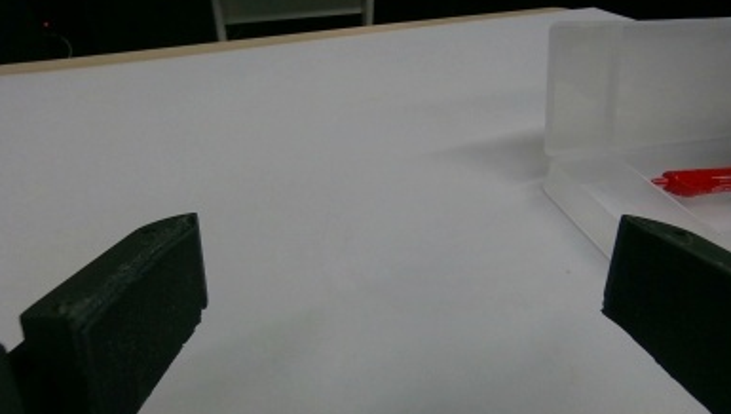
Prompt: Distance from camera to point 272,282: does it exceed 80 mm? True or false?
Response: True

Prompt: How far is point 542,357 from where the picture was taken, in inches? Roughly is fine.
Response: 6 in or so.

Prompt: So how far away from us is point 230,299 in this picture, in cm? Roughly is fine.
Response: Looks like 18 cm.

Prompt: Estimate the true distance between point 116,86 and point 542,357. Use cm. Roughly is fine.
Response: 38 cm

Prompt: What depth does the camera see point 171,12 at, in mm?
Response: Depth: 1251 mm.

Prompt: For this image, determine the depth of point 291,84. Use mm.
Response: 360 mm, roughly.

